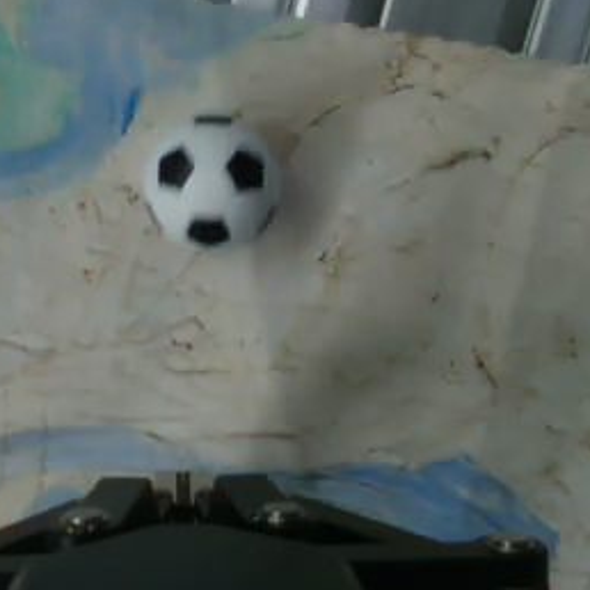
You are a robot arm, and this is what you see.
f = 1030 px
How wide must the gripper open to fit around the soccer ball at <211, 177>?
33 millimetres

